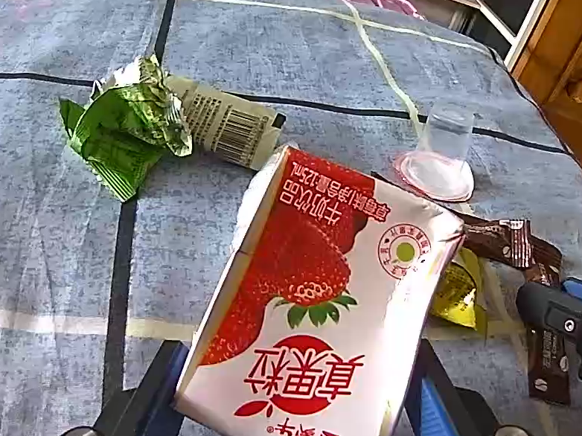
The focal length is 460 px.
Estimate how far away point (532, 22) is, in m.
0.902
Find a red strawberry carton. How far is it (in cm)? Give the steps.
Position in the image: (301, 361)
Edges: (221, 279), (415, 348)
Size in the image = √((415 - 221)² + (348 - 279)²) = 206 px
Real size ≈ 4.8 cm
Distance = focal length × real size / size in the image = 460 × 4.8 / 206 = 10.7 cm
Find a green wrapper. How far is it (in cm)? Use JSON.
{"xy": [131, 120], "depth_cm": 19.6}
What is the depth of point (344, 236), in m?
0.110
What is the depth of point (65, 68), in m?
0.242
